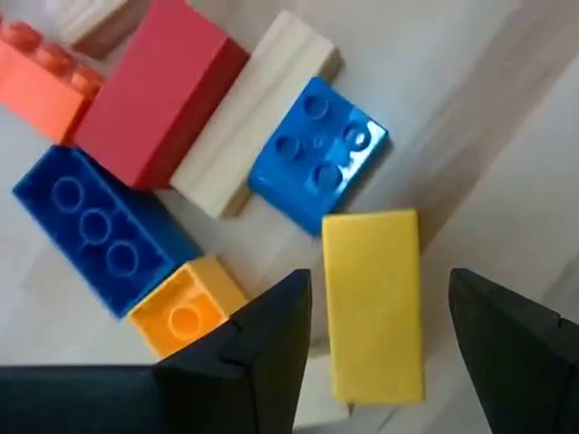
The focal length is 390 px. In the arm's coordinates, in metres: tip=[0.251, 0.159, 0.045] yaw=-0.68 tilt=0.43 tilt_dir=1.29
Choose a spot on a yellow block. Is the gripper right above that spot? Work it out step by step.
Yellow block: at (369, 300)
Spot straight below the gripper: (383, 283)
Gap right in the picture ≈ -0.004 m
Gap up in the picture ≈ -0.006 m
Picture right, in the arm's axes = (cos(yaw), sin(yaw)) = (cos(-0.68), sin(-0.68)) = (0.778, -0.629)
Picture up, in the arm's axes = (-sin(yaw), cos(yaw)) = (0.629, 0.778)
Move = gap right × picture right + gap up × picture up = -0.004 × (0.778, -0.629) + (-0.006) × (0.629, 0.778) = (-0.007, -0.002) m
New position = tip + move = (0.251, 0.159) + (-0.007, -0.002) = (0.244, 0.157) m
Distance to move = √((-0.007)² + (-0.002)²) = 0.007 m
Lined up (within 0.02 m)? 0.007 < 0.02, so yes
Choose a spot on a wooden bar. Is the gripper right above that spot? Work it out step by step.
Wooden bar: at (256, 115)
Spot straight below the gripper: (383, 283)
Gap right in the picture ≈ -0.044 m
Gap up in the picture ≈ 0.058 m
Picture right, in the arm's axes = (cos(yaw), sin(yaw)) = (cos(-0.68), sin(-0.68)) = (0.778, -0.629)
Picture up, in the arm's axes = (-sin(yaw), cos(yaw)) = (0.629, 0.778)
Move = gap right × picture right + gap up × picture up = -0.044 × (0.778, -0.629) + 0.058 × (0.629, 0.778) = (0.002, 0.073) m
New position = tip + move = (0.251, 0.159) + (0.002, 0.073) = (0.253, 0.232) m
Distance to move = √(0.002² + 0.073²) = 0.073 m
Lined up (within 0.02 m)? 0.073 ≥ 0.02, so no
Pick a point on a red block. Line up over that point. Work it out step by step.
Red block: at (161, 89)
Spot straight below the gripper: (383, 283)
Gap right in the picture ≈ -0.072 m
Gap up in the picture ≈ 0.064 m
Picture right, in the arm's axes = (cos(yaw), sin(yaw)) = (cos(-0.68), sin(-0.68)) = (0.778, -0.629)
Picture up, in the arm's axes = (-sin(yaw), cos(yaw)) = (0.629, 0.778)
Move = gap right × picture right + gap up × picture up = -0.072 × (0.778, -0.629) + 0.064 × (0.629, 0.778) = (-0.016, 0.095) m
New position = tip + move = (0.251, 0.159) + (-0.016, 0.095) = (0.235, 0.254) m
Distance to move = √((-0.016)² + 0.095²) = 0.096 m
Lined up already (within 0.02 m)? 0.096 ≥ 0.02, so no
